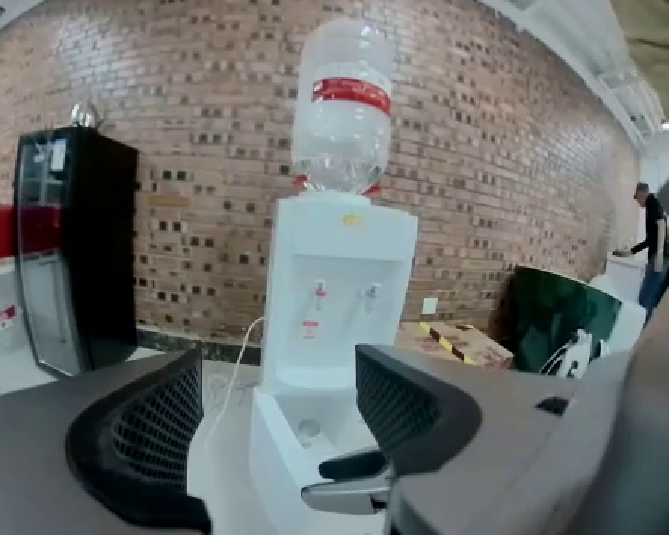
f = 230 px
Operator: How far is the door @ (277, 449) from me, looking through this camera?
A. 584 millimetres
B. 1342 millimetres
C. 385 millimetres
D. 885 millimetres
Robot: C.
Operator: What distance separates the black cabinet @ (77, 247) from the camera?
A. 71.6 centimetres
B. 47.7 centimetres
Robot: B.
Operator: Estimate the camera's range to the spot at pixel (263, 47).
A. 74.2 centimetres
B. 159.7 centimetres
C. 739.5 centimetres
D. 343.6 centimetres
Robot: A.
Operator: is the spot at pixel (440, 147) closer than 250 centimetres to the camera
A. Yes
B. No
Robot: A.
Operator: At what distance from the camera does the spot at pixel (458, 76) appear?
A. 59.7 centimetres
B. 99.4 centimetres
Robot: B.
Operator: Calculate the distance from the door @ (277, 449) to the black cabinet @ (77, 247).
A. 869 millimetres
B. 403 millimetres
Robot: A.
